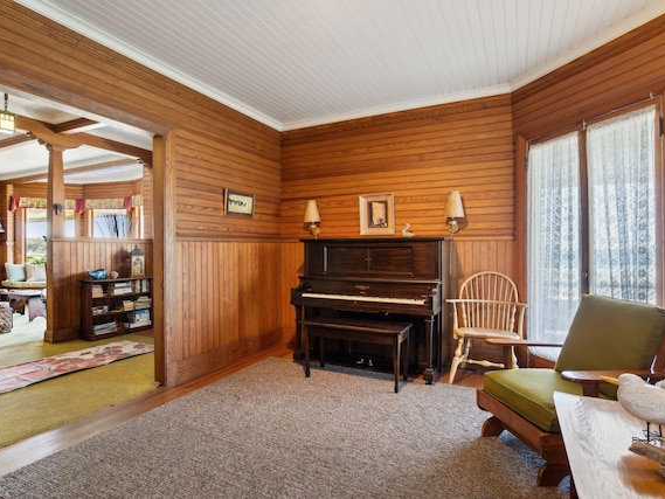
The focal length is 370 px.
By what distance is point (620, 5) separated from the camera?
2483mm

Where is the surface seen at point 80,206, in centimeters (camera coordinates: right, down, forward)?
(-618, -106, 896)

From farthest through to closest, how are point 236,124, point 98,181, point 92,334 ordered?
point 98,181
point 92,334
point 236,124

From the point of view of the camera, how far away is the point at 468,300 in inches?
142

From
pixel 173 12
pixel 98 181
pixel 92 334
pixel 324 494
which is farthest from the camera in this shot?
pixel 98 181

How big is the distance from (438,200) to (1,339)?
19.5ft

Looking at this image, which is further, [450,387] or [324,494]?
[450,387]

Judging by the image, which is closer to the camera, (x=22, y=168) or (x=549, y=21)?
(x=549, y=21)

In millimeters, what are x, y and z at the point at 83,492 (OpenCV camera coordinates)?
(-1249, 1220, 1835)

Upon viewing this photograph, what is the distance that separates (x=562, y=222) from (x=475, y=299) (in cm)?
107

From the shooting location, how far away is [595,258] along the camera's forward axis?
2917 mm

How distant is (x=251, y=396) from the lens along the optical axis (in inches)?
120

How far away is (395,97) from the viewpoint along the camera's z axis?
4.01 meters

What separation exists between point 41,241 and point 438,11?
411 inches

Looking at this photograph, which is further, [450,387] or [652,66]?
[450,387]

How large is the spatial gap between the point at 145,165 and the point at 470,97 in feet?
15.8

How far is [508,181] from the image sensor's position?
12.2ft

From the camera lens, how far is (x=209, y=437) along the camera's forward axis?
2.38m

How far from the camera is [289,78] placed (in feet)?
11.6

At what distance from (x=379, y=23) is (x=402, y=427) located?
2888 millimetres

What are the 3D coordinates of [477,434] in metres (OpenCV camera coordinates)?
(0.96, 1.22, 2.42)

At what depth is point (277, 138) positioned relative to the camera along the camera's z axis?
15.8 ft

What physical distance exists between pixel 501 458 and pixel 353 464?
87 centimetres
